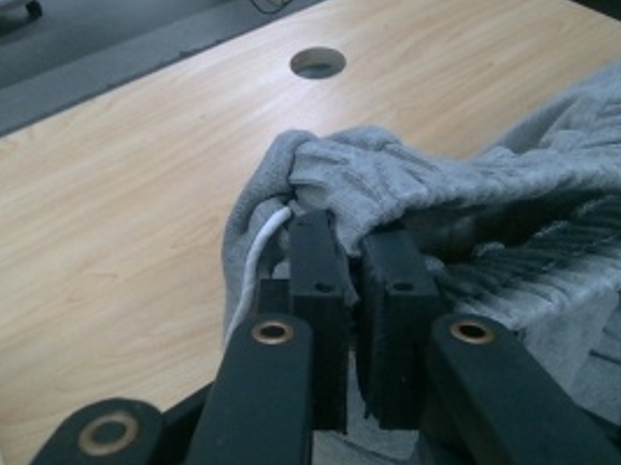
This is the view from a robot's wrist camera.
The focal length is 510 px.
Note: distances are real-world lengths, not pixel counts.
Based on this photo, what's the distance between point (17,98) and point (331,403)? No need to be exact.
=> Approximately 1.63 m
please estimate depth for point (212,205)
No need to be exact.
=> Approximately 0.34 m
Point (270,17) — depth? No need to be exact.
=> Approximately 1.62 m
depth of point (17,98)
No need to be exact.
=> Approximately 1.41 m
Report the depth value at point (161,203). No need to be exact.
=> Approximately 0.35 m
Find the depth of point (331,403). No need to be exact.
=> Approximately 0.08 m
